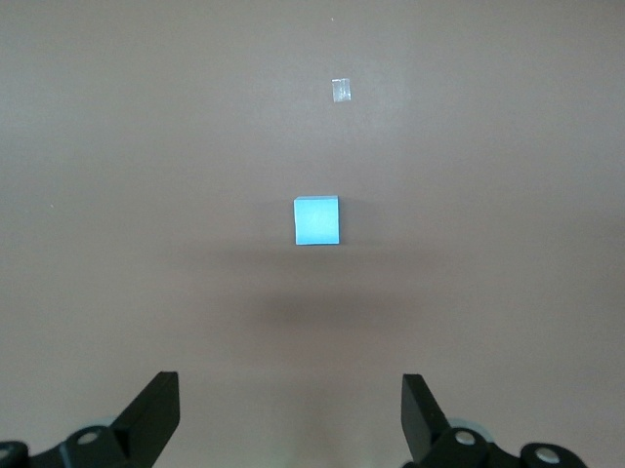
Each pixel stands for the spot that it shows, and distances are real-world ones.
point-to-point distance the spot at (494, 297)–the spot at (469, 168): 20.1 centimeters
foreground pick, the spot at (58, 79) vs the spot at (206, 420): the spot at (58, 79)
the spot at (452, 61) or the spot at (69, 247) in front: the spot at (452, 61)
